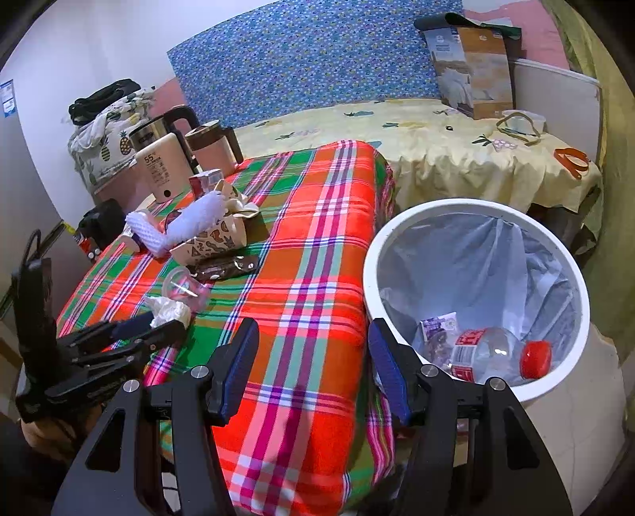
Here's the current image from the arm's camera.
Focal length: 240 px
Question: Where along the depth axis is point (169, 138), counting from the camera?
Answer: 47.5 cm.

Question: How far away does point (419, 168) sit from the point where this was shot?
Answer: 56.1 cm.

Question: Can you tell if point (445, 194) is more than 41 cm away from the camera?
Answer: Yes.

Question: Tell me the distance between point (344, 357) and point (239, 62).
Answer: 169.2 cm.

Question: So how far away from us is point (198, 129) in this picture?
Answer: 45.6 cm.

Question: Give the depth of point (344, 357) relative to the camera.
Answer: 16.8 cm.

